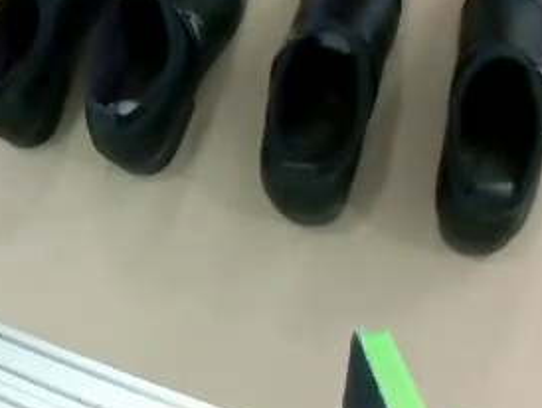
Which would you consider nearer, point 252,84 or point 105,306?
point 105,306

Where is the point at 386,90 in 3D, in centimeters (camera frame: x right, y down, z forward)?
(9.7, -9.3, 58.9)

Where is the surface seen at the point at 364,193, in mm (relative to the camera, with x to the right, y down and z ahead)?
(75, -8, 569)

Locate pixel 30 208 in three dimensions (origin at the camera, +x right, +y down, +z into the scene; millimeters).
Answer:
(-207, 6, 598)

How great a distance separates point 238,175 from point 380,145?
11.8cm

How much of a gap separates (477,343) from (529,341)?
0.134ft

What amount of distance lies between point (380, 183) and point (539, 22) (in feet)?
0.595

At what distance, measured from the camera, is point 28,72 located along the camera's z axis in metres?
0.539

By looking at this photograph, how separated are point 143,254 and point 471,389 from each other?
27.9cm

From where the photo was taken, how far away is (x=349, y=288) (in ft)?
1.803

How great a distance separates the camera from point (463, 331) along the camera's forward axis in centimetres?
53.1

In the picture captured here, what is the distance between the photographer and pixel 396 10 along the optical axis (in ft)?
1.871

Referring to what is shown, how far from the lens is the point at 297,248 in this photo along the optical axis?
56.3cm

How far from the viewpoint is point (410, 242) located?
55.4cm

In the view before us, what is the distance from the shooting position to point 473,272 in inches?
21.33

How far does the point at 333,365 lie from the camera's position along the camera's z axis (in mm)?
535

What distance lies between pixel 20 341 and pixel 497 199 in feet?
1.625

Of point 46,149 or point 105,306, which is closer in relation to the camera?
point 105,306

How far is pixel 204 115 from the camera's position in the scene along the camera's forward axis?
60.3 centimetres

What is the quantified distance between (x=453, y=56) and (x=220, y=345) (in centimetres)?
30.5
